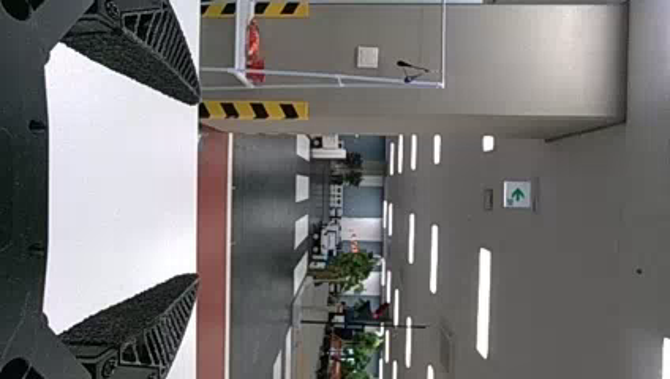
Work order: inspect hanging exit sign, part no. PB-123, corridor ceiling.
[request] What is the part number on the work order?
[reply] The part number is PB-123.
[request] Depth of the point at (523, 49) from the viewer, in metres? Reply in plain English.
[reply] Looking through the camera, the point at (523, 49) is about 2.04 metres away.
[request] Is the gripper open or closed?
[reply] The gripper is open.
[request] Determine the distance from the green-arrow sign at (519, 195) to the point at (84, 248). In metres, please. Reply in plain English.
[reply] As the crow flies, the green-arrow sign at (519, 195) to the point at (84, 248) is 3.20 metres.
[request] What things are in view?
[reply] In view are a gripper's two dark ribbed fingers, a white surface, striped strips, a hanging arrow sign, ceiling lights, green plants and a metal frame.
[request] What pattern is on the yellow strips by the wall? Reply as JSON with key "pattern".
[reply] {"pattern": "diagonal stripes"}
